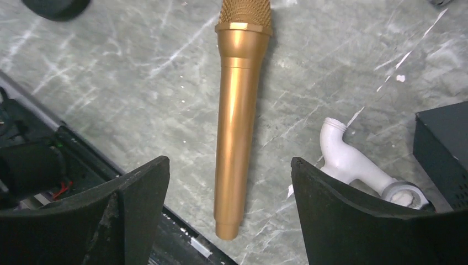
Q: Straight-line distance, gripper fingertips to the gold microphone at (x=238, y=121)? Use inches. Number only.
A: 3
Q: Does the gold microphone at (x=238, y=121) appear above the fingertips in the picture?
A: yes
